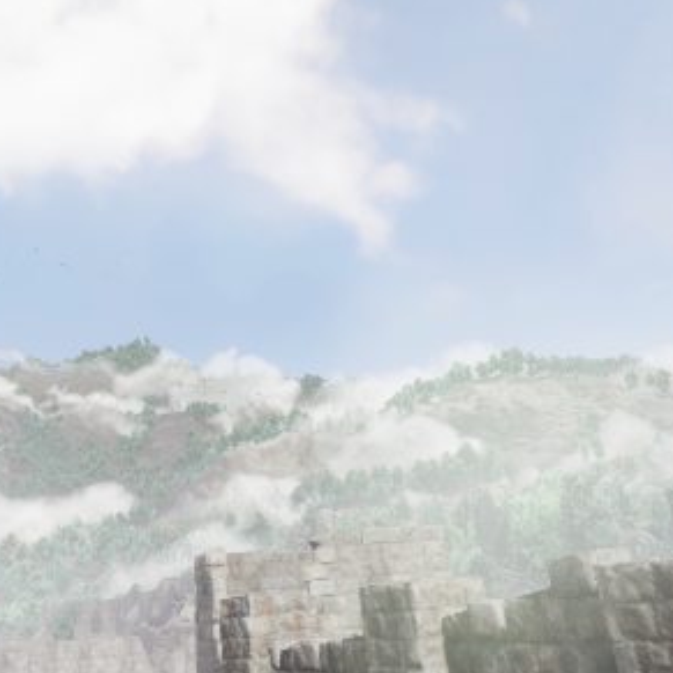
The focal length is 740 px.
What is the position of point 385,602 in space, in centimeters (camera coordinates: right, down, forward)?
(67, 362, 1068)

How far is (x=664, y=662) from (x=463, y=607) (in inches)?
146

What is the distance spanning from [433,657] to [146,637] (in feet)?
261

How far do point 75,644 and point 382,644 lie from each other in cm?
4513

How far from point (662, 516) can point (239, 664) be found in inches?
2338

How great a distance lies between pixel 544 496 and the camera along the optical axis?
6064 centimetres

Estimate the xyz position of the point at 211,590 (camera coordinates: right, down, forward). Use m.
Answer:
(-3.81, 7.70, 23.71)

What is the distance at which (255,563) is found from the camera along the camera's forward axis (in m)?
26.1

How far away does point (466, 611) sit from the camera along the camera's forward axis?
9.92 m

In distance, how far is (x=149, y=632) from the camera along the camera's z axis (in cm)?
8194

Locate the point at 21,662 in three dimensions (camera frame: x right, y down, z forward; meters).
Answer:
(-19.72, 20.27, 49.23)

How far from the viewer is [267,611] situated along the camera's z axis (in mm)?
14317

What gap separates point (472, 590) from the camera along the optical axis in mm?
10752

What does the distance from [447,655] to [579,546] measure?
53.9 m

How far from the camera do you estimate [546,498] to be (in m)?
60.7

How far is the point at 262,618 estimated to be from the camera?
14218mm

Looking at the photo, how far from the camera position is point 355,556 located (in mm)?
21720
